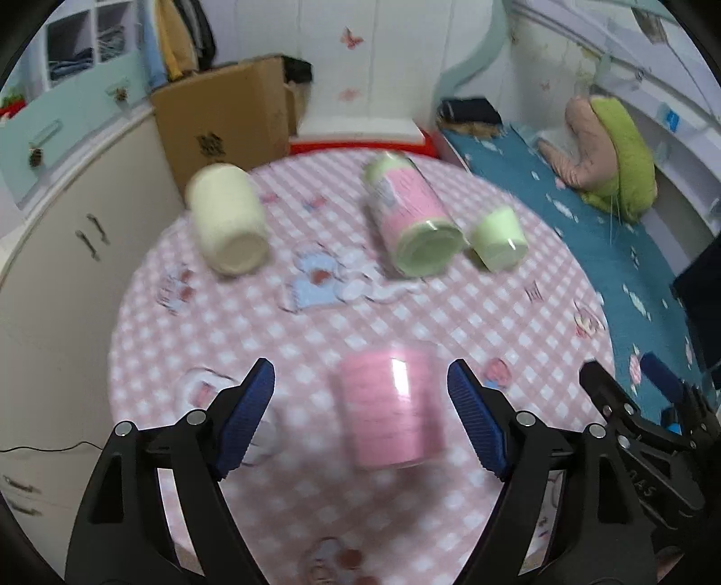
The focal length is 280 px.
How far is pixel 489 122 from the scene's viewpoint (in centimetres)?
116.3

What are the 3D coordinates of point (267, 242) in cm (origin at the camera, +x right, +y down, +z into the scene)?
(-8.5, -4.4, 24.3)

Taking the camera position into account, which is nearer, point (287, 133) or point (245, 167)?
point (245, 167)

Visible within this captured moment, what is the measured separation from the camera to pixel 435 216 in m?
0.218

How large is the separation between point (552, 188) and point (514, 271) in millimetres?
1096

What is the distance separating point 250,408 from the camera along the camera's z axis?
0.280 ft

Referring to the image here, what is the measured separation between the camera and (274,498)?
5.63 inches

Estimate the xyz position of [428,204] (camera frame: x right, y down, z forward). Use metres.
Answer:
(0.059, -0.074, 0.227)

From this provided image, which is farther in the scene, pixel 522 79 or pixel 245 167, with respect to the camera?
pixel 522 79

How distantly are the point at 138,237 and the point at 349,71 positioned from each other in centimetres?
132.6

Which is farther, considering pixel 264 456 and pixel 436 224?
pixel 436 224

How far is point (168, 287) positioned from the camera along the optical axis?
0.809ft

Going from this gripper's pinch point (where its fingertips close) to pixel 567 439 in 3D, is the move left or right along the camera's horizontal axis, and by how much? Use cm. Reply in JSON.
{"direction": "right", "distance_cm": 6.7}

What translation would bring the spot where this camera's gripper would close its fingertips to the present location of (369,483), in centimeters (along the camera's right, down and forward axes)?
(0.6, 9.7, 2.4)

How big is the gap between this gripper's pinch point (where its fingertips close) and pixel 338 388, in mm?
79

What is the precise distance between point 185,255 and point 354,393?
10.06 inches

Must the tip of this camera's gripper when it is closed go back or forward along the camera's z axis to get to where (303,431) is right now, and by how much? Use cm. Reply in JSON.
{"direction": "forward", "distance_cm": 4.5}

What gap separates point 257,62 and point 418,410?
1038mm

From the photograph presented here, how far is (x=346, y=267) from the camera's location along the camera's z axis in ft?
0.884

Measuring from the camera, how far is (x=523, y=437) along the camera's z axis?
61 millimetres

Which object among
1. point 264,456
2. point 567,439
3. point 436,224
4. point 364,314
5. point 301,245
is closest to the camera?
point 567,439

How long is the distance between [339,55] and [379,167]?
4.576 ft

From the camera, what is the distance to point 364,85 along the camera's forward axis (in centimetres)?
124.8

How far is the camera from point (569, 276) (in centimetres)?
27.5

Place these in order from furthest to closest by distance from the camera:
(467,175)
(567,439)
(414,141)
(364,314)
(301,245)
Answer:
(414,141) > (467,175) > (301,245) > (364,314) > (567,439)

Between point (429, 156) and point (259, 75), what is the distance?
935 millimetres

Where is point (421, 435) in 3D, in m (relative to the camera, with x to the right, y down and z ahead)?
(0.033, 0.080, 0.134)
